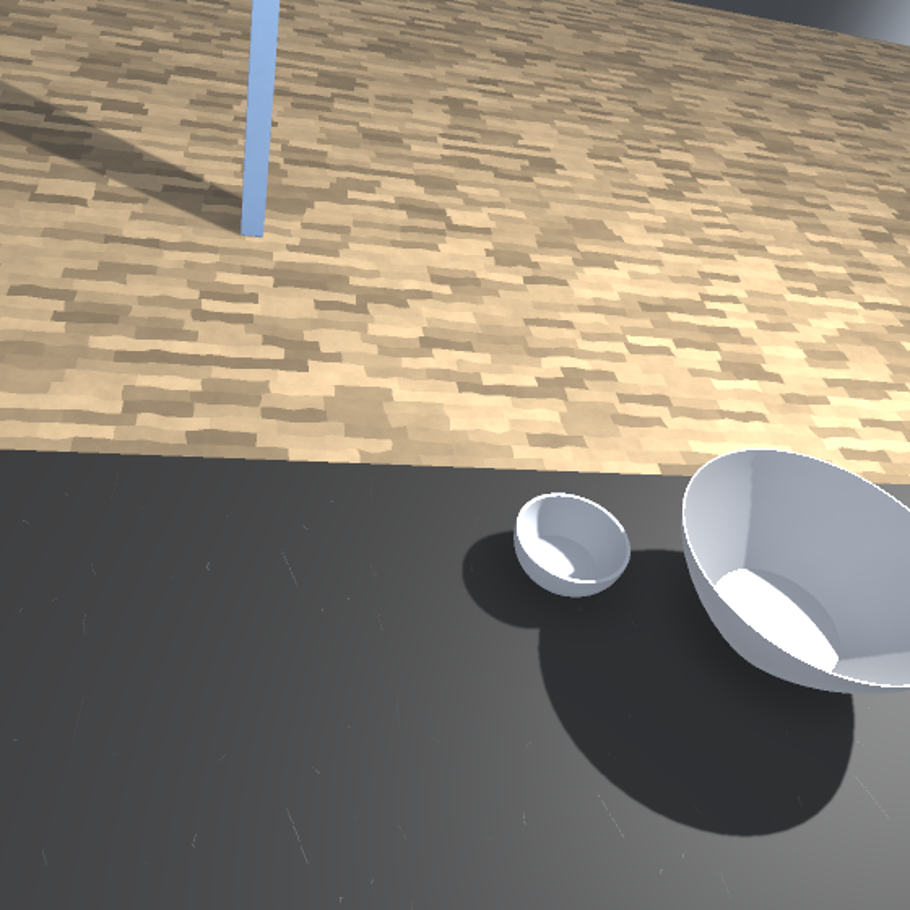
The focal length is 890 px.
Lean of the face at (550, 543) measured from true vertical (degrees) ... 88
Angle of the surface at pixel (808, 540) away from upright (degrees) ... 39
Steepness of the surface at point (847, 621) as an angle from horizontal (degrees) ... 48
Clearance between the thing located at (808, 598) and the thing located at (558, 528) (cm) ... 4.6
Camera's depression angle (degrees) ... 42
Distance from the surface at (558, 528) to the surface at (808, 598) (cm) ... 23.9
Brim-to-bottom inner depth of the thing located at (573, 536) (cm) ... 3.7
